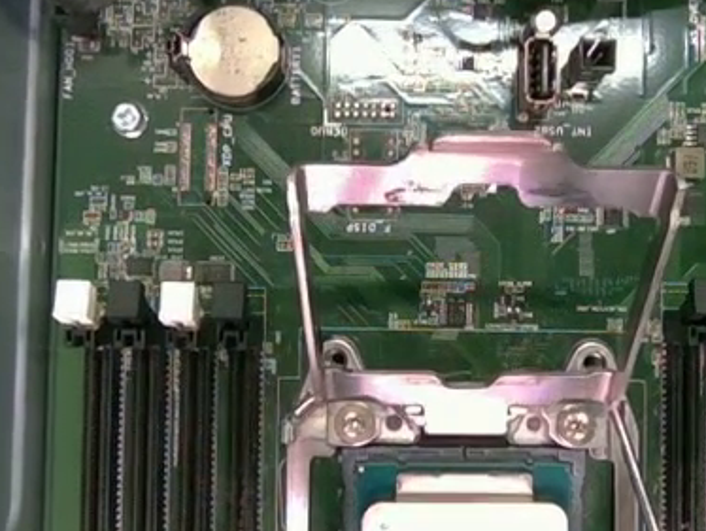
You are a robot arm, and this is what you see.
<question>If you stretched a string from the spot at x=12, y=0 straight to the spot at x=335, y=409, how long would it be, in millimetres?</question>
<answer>about 108mm</answer>
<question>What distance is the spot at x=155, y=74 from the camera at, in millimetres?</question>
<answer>about 172mm</answer>
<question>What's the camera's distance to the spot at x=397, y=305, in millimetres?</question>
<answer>about 165mm</answer>
